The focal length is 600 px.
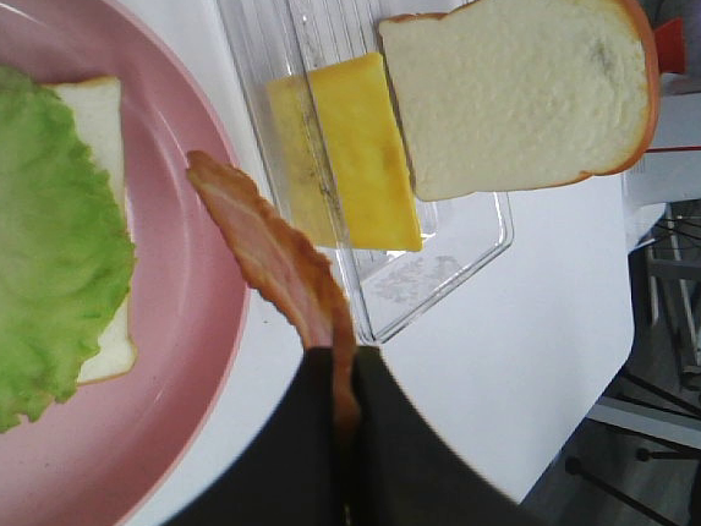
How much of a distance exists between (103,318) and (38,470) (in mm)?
61

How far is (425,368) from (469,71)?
0.19m

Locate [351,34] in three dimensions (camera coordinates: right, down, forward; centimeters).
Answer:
(0.1, -12.3, 32.1)

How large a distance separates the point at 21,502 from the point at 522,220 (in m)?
0.37

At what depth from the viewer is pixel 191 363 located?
251 mm

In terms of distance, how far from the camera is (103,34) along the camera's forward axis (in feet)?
0.69

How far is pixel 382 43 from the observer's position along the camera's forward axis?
33.8cm

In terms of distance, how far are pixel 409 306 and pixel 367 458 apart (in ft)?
0.75

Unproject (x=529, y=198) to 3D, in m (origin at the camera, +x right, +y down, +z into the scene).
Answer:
(0.139, -0.050, 0.473)

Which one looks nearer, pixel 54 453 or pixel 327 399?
pixel 327 399

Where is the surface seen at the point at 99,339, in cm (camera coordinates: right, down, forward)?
(-8.9, 2.7, 21.5)

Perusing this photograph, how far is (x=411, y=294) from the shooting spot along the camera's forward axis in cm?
32.2

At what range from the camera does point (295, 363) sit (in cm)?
31.5

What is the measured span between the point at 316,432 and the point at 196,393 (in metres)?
0.17

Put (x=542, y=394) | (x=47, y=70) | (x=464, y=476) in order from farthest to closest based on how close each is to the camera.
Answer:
(x=542, y=394), (x=47, y=70), (x=464, y=476)

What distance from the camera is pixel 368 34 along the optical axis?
1.085 feet

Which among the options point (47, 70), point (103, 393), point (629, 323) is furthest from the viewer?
point (629, 323)

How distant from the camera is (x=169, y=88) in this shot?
8.89 inches

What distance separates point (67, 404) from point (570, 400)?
17.61 inches

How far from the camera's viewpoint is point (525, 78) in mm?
296

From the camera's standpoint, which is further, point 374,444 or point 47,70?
point 47,70

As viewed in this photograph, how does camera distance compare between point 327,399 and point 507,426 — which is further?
point 507,426

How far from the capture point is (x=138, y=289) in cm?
24.1
